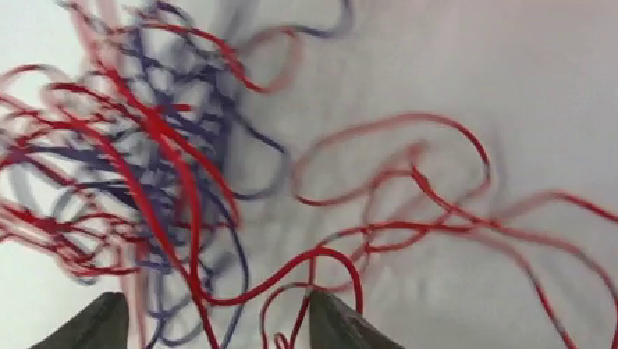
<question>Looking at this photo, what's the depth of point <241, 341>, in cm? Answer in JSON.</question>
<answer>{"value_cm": 18.6}</answer>
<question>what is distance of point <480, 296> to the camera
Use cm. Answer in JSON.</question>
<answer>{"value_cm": 16.2}</answer>
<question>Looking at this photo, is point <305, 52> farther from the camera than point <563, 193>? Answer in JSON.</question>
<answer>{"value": true}</answer>
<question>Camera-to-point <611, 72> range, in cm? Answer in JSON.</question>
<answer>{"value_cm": 16.1}</answer>
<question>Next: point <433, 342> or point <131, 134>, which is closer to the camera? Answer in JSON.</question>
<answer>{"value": "point <433, 342>"}</answer>
